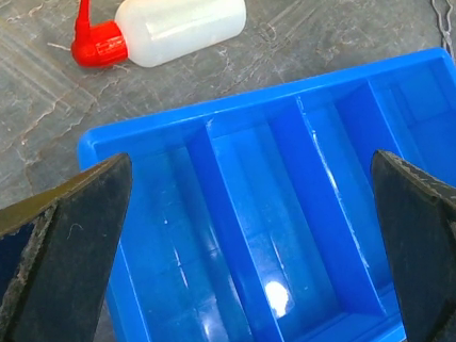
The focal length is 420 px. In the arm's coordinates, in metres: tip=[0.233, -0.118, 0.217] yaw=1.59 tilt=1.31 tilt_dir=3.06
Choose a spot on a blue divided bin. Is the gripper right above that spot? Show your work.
Blue divided bin: pixel (250, 260)
Going straight down, the gripper lands at: (161, 233)
Error right in the image ≈ 0.056 m
Error up in the image ≈ -0.022 m
Image right, in the arm's axes = (cos(yaw), sin(yaw)) = (cos(1.59), sin(1.59)) = (-0.019, 1.000)
Image up, in the arm's axes = (-sin(yaw), cos(yaw)) = (-1.000, -0.019)
Move = error right · image right + error up · image up = 0.056 · (-0.019, 1.000) + (-0.022) · (-1.000, -0.019) = (0.021, 0.056) m
New position = tip + move = (0.233, -0.118) + (0.021, 0.056) = (0.254, -0.062) m
Length of the move = √(0.021² + 0.056²) = 0.060 m
Lined up (within 0.02 m)? 0.060 ≥ 0.02, so no
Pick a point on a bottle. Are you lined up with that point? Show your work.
Bottle: pixel (167, 23)
Going straight down, the gripper lands at: (161, 233)
Error right in the image ≈ -0.016 m
Error up in the image ≈ 0.158 m
Image right, in the arm's axes = (cos(yaw), sin(yaw)) = (cos(1.59), sin(1.59)) = (-0.019, 1.000)
Image up, in the arm's axes = (-sin(yaw), cos(yaw)) = (-1.000, -0.019)
Move = error right · image right + error up · image up = -0.016 · (-0.019, 1.000) + 0.158 · (-1.000, -0.019) = (-0.158, -0.019) m
New position = tip + move = (0.233, -0.118) + (-0.158, -0.019) = (0.075, -0.137) m
Length of the move = √((-0.158)² + (-0.019)²) = 0.159 m
Lined up (within 0.02 m)? 0.159 ≥ 0.02, so no
